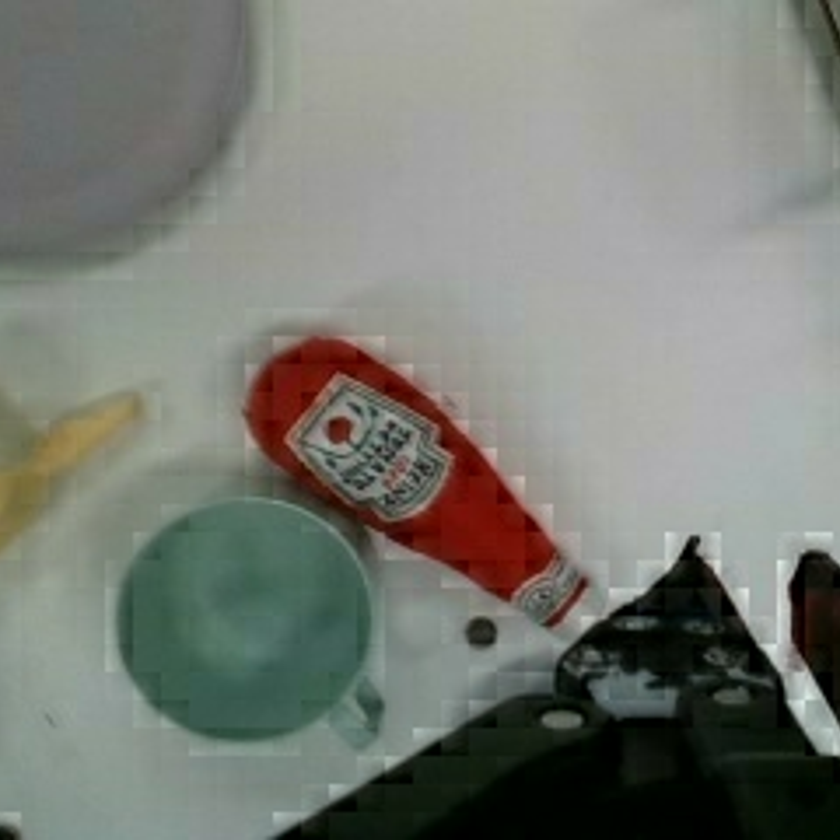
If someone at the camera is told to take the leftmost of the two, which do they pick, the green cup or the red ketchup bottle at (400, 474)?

the green cup

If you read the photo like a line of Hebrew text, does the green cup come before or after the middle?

after

